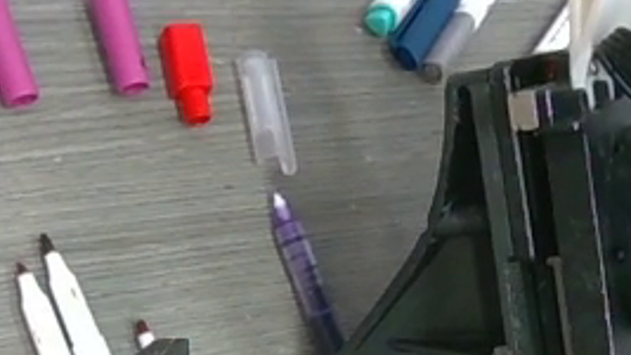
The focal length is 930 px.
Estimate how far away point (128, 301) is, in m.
0.29
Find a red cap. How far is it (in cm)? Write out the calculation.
Location: (185, 48)
Opposite edges: (179, 25), (198, 123)
Span in the image = √((198 - 179)² + (123 - 25)²) = 100 px
Actual span ≈ 3.4 cm
Distance = focal length × actual span / span in the image = 930 × 3.4 / 100 = 31.6 cm
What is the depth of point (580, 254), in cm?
22.3
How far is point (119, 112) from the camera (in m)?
0.31
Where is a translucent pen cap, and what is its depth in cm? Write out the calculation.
Location: (258, 72)
Opposite edges: (254, 51), (275, 163)
Span in the image = √((275 - 254)² + (163 - 51)²) = 114 px
Actual span ≈ 4.0 cm
Distance = focal length × actual span / span in the image = 930 × 4.0 / 114 = 32.6 cm
